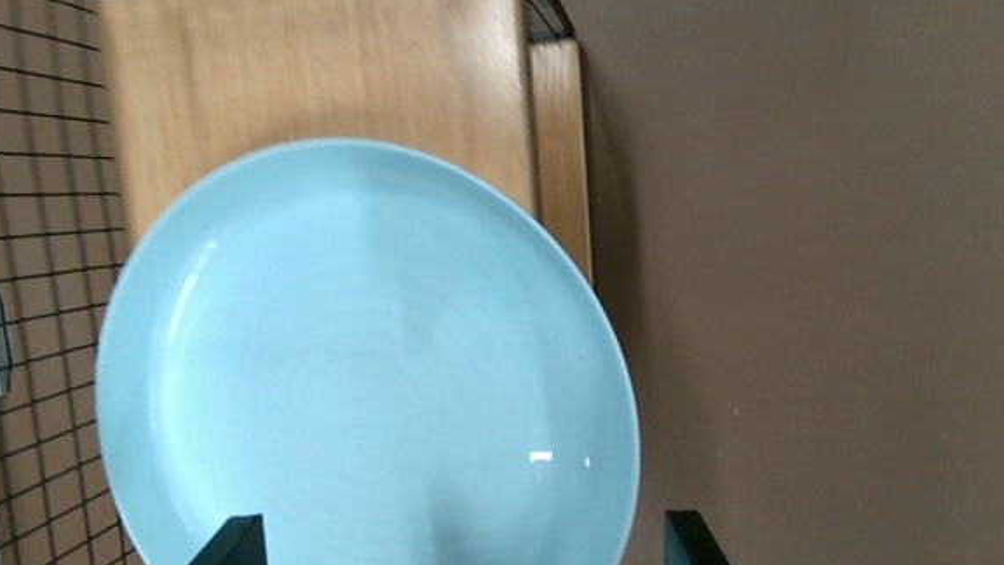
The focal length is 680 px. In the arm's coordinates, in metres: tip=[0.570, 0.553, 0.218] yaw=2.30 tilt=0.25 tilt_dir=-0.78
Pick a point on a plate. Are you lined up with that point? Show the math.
Plate: pixel (352, 353)
Spot straight below the gripper: (510, 452)
Error right in the image: about -0.051 m
Error up in the image: about 0.029 m
Image right, in the arm's axes = (cos(yaw), sin(yaw)) = (cos(2.30), sin(2.30)) = (-0.666, 0.746)
Image up, in the arm's axes = (-sin(yaw), cos(yaw)) = (-0.746, -0.666)
Move = error right * image right + error up * image up = -0.051 * (-0.666, 0.746) + 0.029 * (-0.746, -0.666) = (0.012, -0.057) m
Target = tip + move = (0.570, 0.553) + (0.012, -0.057) = (0.582, 0.496) m
Length of the move = sqrt(0.012^2 + (-0.057)^2) = 0.058 m
Lined up (within 0.02 m)? 0.058 >= 0.02, so no
